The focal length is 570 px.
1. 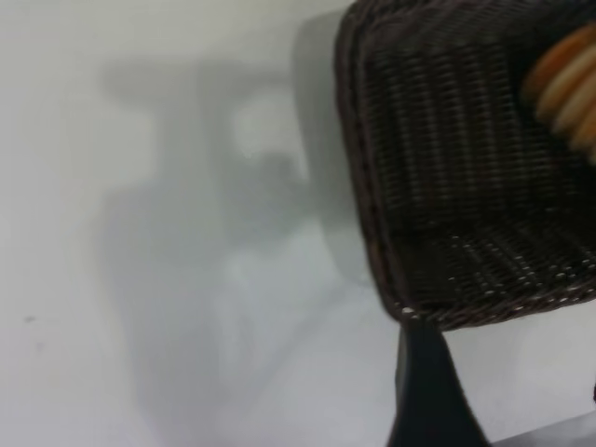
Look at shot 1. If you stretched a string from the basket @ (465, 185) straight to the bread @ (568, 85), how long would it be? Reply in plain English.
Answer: Close to 3.8 inches.
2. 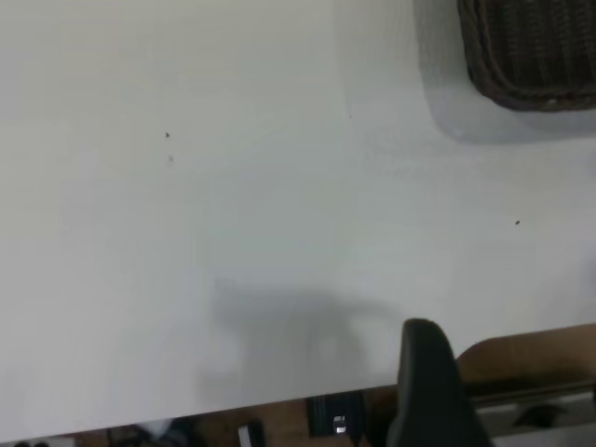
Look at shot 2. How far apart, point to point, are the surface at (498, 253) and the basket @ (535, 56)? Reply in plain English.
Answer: ~6.5 inches
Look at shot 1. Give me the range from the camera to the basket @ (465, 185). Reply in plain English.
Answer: Close to 17.0 inches.
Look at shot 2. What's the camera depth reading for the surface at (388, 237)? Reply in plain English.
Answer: I'd estimate 18.4 inches.
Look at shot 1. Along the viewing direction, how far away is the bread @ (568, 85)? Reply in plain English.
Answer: I'd estimate 15.5 inches.
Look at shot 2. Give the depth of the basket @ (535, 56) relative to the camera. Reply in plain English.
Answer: Its depth is about 18.5 inches.
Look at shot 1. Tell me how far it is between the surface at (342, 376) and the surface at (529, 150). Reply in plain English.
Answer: Somewhere around 9.0 inches.
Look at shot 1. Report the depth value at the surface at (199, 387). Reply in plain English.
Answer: About 17.3 inches from the camera.
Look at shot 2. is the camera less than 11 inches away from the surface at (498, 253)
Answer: No
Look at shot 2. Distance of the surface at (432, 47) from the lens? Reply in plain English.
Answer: Close to 19.2 inches.
